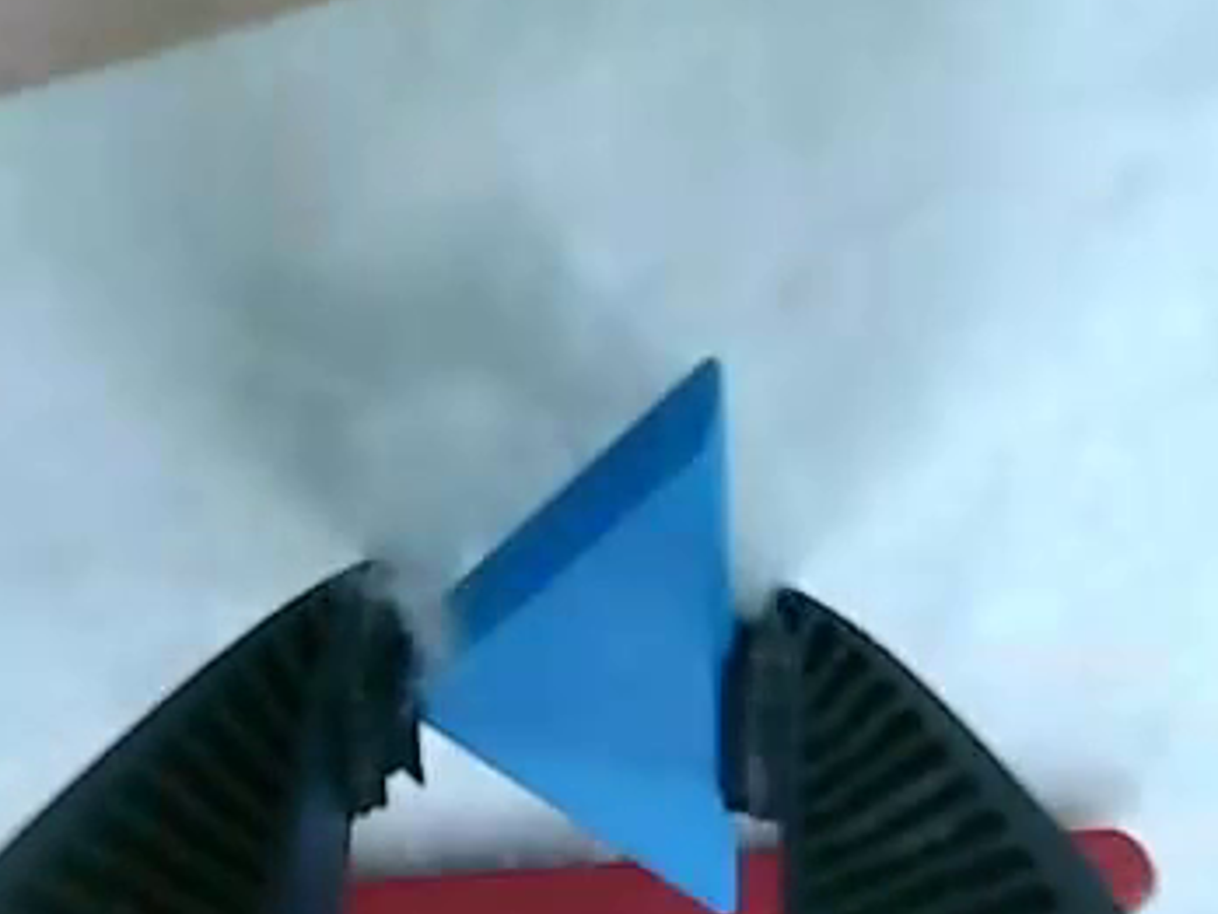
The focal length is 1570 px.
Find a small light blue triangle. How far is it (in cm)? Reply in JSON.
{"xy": [607, 632], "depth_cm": 11.9}
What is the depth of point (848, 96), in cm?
11.3
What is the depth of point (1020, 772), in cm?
14.0
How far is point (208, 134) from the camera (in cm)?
11.2
